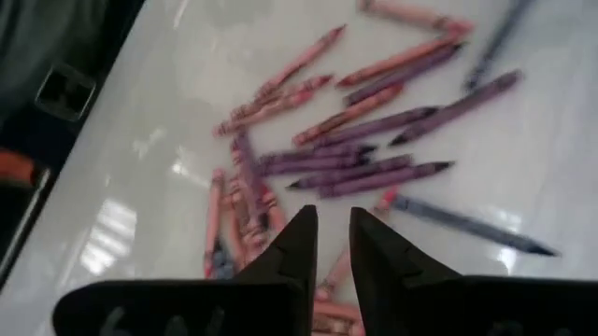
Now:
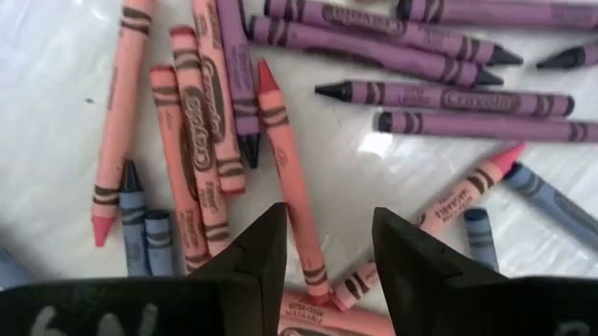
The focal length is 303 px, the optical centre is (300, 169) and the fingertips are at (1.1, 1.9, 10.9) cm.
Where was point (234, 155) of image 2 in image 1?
[256, 224]
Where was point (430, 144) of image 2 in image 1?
[344, 198]
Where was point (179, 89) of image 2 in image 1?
[233, 202]
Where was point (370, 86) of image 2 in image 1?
[308, 179]
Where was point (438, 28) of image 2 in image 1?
[331, 146]
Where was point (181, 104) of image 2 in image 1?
[234, 208]
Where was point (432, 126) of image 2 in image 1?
[340, 189]
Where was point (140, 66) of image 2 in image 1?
[219, 197]
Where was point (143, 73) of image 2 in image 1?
[220, 200]
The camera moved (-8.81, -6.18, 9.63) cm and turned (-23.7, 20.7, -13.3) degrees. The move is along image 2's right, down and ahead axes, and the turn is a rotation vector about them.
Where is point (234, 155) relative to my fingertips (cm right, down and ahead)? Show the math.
Same point in image 1: (256, 224)
Lens distortion: small
Without the rotation = (256, 224) rotated by (23.7, -20.7, 13.3) degrees = (131, 67)
Disparity in x = 131 - 234 = -103 px
Pixels from centre = 131 - 300 = -169 px
Depth = (focal length * move right - pixels from centre * move ahead) / disparity = (303 * (-8.81) - (-169) * 9.63) / (-103) = (-2669.43 - (-1627.47)) / (-103) = -1041.96 / (-103) = 10.1 cm
Right of the camera = (x - centre x) * depth / focal length = (234 - 300) * 10.1 / 303 = -2.2 cm
Down from the camera = (y - centre y) * depth / focal length = (155 - 169) * 10.1 / 303 = -0.5 cm
Offset = (right, down, depth) - fingertips = (-2.2, -0.5, 10.1) - (1.1, 1.9, 10.9) = (-3.3, -2.4, -0.8) cm
Between the fingers? no
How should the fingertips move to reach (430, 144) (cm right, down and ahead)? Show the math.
Same point in image 1: (344, 198)
Lens distortion: small
Without the rotation = (344, 198) rotated by (23.7, -20.7, 13.3) degrees = (239, 65)
Disparity in x = 239 - 430 = -191 px
Pixels from centre = 239 - 300 = -61 px
Depth = (focal length * move right - pixels from centre * move ahead) / disparity = (303 * (-8.81) - (-61) * 9.63) / (-191) = (-2669.43 - (-587.43)) / (-191) = -2082 / (-191) = 10.9 cm
Right of the camera = (x - centre x) * depth / focal length = (430 - 300) * 10.9 / 303 = 4.7 cm
Down from the camera = (y - centre y) * depth / focal length = (144 - 169) * 10.9 / 303 = -0.9 cm
Offset = (right, down, depth) - fingertips = (4.7, -0.9, 10.9) - (1.1, 1.9, 10.9) = (3.6, -2.8, 0.0) cm
Between the fingers? no
